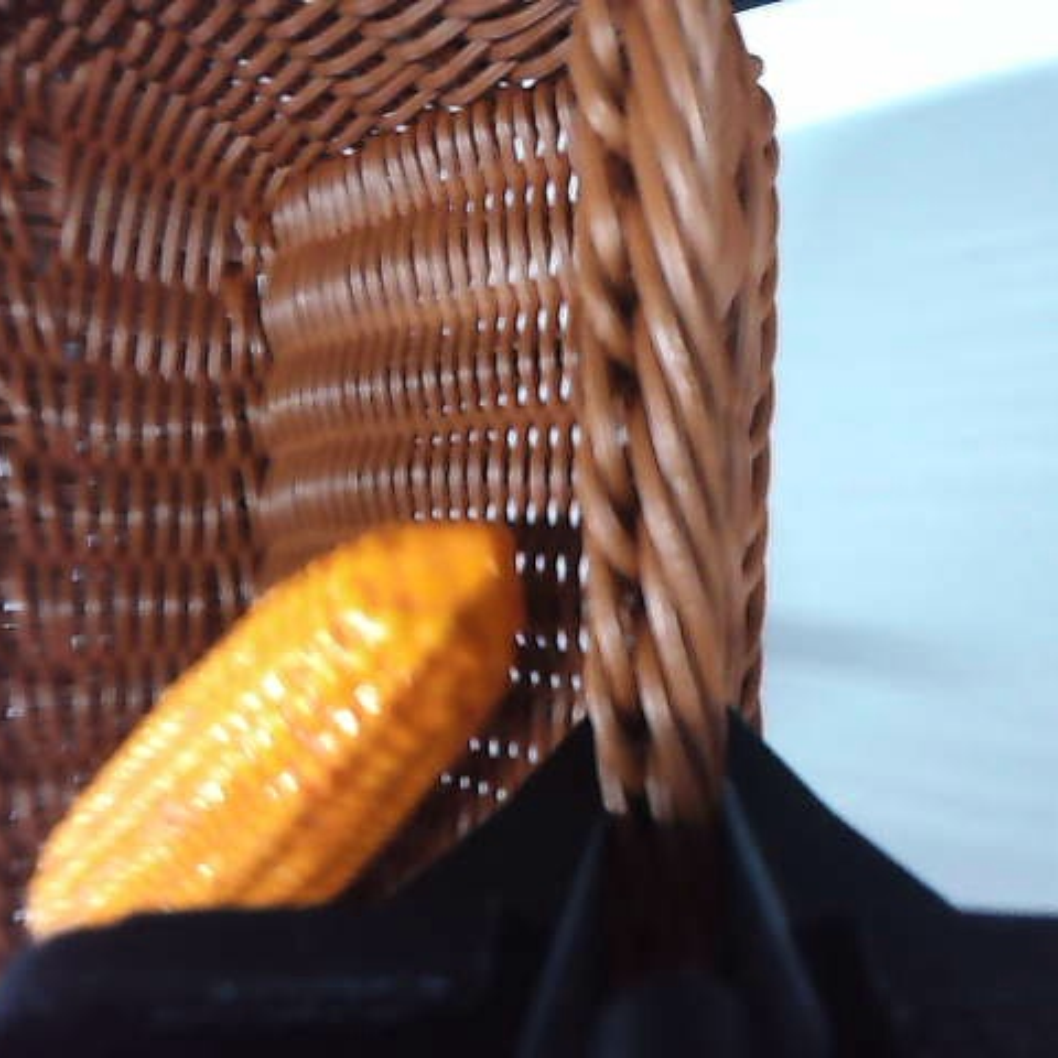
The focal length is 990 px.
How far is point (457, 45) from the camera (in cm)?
19.8
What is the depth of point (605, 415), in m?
0.101
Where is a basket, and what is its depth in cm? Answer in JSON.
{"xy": [382, 331], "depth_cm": 22.4}
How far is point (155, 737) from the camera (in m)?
0.179
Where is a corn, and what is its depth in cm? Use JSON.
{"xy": [281, 739], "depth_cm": 16.7}
